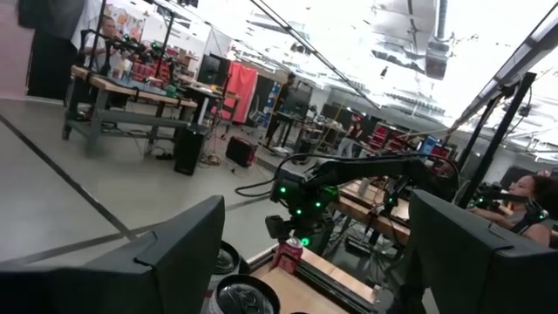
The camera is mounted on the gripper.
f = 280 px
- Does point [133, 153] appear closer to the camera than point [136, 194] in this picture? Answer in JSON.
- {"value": false}
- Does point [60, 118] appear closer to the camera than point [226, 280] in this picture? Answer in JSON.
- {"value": false}
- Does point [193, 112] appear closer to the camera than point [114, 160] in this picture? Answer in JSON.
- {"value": false}
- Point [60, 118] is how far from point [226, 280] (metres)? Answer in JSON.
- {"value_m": 4.82}
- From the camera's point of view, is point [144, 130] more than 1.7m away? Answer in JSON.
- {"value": true}
